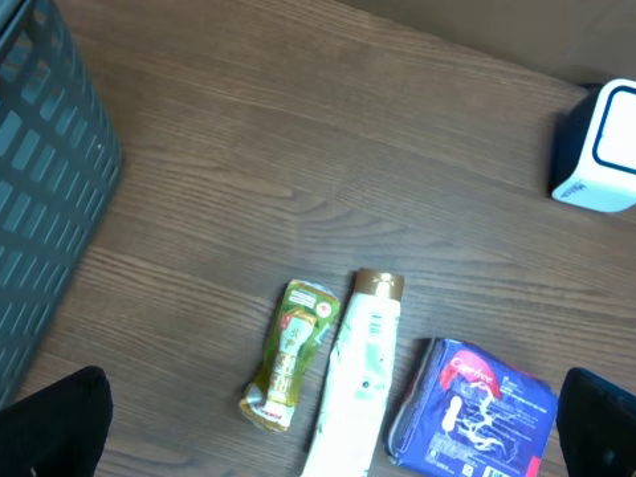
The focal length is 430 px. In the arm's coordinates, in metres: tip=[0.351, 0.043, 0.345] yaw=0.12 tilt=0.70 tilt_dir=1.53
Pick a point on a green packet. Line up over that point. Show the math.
Green packet: at (306, 312)
Where the gripper would land: (279, 355)
Offset right in the image ≈ 0.023 m
Offset up in the image ≈ 0.040 m
Image right, in the arm's axes = (cos(yaw), sin(yaw)) = (cos(0.12), sin(0.12)) = (0.993, 0.120)
Image up, in the arm's axes = (-sin(yaw), cos(yaw)) = (-0.120, 0.993)
Move = offset right · image right + offset up · image up = 0.023 · (0.993, 0.120) + 0.040 · (-0.120, 0.993) = (0.018, 0.042) m
New position = tip + move = (0.351, 0.043) + (0.018, 0.042) = (0.369, 0.085) m
Length of the move = √(0.018² + 0.042²) = 0.046 m
Already lined up (within 0.02 m)? 0.046 ≥ 0.02, so no
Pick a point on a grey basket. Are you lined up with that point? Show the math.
Grey basket: at (12, 145)
Where the gripper would land: (279, 355)
Offset right in the image ≈ -0.167 m
Offset up in the image ≈ 0.122 m
Image right, in the arm's axes = (cos(yaw), sin(yaw)) = (cos(0.12), sin(0.12)) = (0.993, 0.120)
Image up, in the arm's axes = (-sin(yaw), cos(yaw)) = (-0.120, 0.993)
Move = offset right · image right + offset up · image up = -0.167 · (0.993, 0.120) + 0.122 · (-0.120, 0.993) = (-0.180, 0.101) m
New position = tip + move = (0.351, 0.043) + (-0.180, 0.101) = (0.171, 0.144) m
Length of the move = √((-0.180)² + 0.101²) = 0.206 m
Lined up (within 0.02 m)? 0.206 ≥ 0.02, so no
